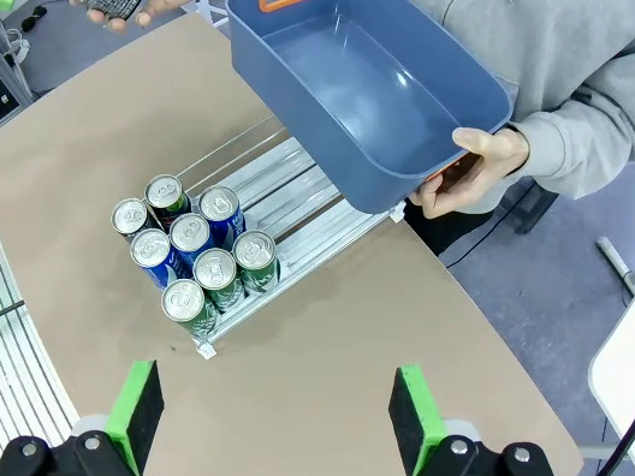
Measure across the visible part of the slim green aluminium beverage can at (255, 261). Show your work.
Real size ≈ 4.4 cm
Edges: (240, 267), (275, 254)
Apparent size = √((275 − 240)² + (267 − 254)²) = 37 px
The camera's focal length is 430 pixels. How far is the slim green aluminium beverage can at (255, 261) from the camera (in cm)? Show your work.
Distance = focal length × real size / apparent size = 430 × 4.4 / 37 = 51.1 cm
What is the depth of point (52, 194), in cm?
72.8
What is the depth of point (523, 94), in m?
0.450
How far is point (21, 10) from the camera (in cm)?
223.7
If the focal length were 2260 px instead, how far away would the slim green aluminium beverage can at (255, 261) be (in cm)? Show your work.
Distance = focal length × real size / apparent size = 2260 × 4.4 / 37 = 268.8 cm
